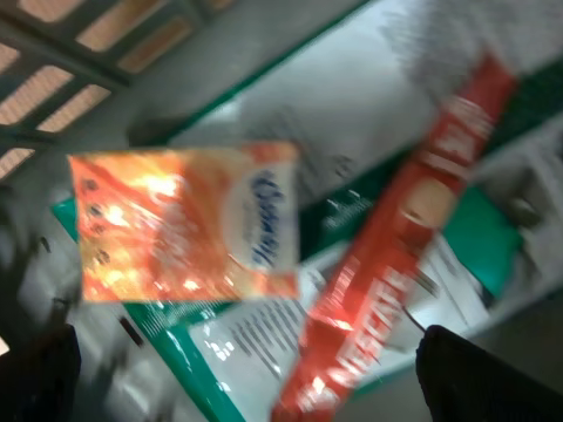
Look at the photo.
Q1. In comparison with the packet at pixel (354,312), is the orange Kleenex tissue pack positioned left or right in the photo?
A: right
B: left
A1. B: left

Q2. The packet won't move. To reach it, does the orange Kleenex tissue pack go up or down in the image?
A: down
B: up
A2. A: down

Q3. Is the width of the orange Kleenex tissue pack smaller than 7.2 centimeters?
A: No
B: Yes
A3. B: Yes

